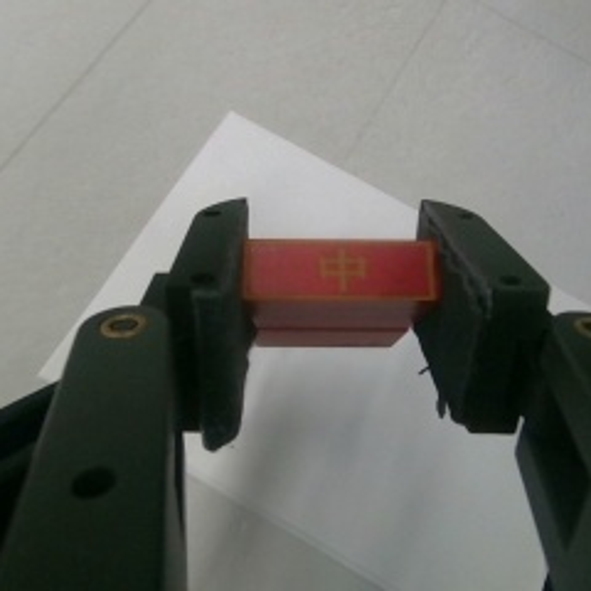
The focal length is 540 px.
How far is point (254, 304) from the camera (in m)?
0.090
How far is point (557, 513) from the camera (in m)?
0.072
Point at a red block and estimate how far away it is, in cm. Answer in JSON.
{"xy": [336, 291], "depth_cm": 8.7}
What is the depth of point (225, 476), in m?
0.147
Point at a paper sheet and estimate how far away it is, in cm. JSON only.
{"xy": [395, 488], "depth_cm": 15.1}
